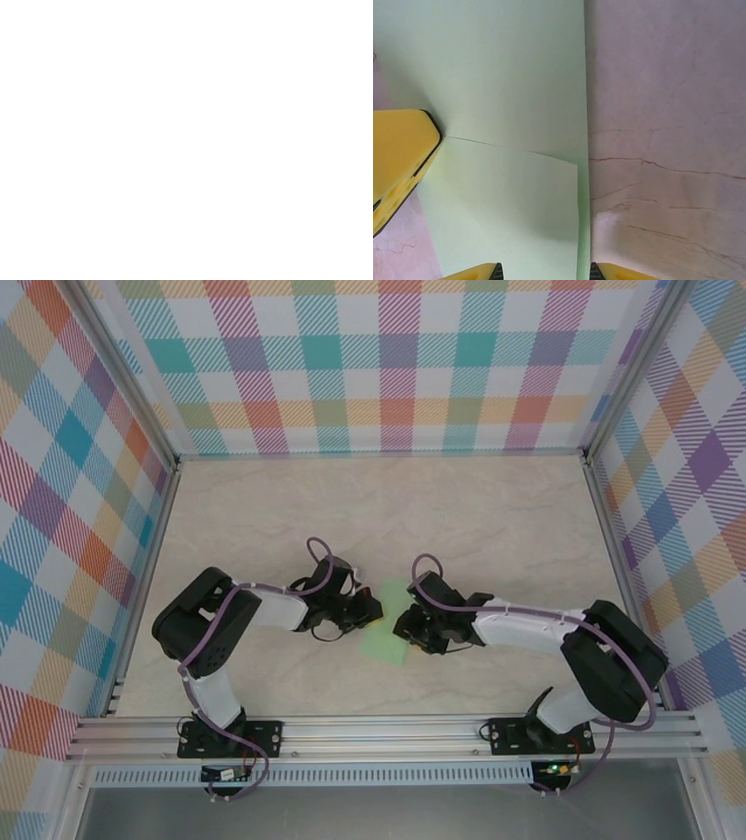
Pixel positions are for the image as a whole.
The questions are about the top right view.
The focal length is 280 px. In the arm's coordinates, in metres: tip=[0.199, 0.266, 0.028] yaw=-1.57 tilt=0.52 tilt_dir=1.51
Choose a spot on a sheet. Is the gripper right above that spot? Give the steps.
Sheet: pixel (503, 85)
Where the gripper would land: (571, 242)
Offset right in the image ≈ -0.027 m
Offset up in the image ≈ 0.058 m
Image right, in the arm's axes = (cos(yaw), sin(yaw)) = (cos(-1.57), sin(-1.57)) = (0.001, -1.000)
Image up, in the arm's axes = (-sin(yaw), cos(yaw)) = (1.000, 0.001)
Move = offset right * image right + offset up * image up = -0.027 * (0.001, -1.000) + 0.058 * (1.000, 0.001) = (0.058, 0.027) m
Goal = tip + move = (0.199, 0.266) + (0.058, 0.027) = (0.257, 0.293) m
Distance to move = sqrt(0.058^2 + 0.027^2) = 0.064 m
Lined up (within 0.02 m)? 0.064 >= 0.02, so no
